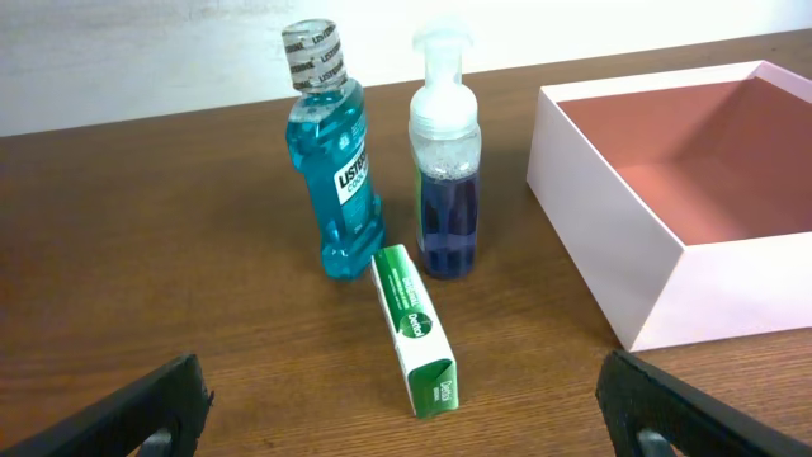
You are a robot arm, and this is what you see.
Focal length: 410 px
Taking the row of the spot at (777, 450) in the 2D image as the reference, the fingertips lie above it.
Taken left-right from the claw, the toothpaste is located 0.6 cm to the right.
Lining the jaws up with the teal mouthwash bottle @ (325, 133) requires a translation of 4.7 cm to the left and 1.7 cm up.
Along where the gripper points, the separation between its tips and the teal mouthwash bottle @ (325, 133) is 16.7 cm.
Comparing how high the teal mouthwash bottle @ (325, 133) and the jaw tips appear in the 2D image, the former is higher.
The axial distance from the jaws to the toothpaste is 9.5 cm.
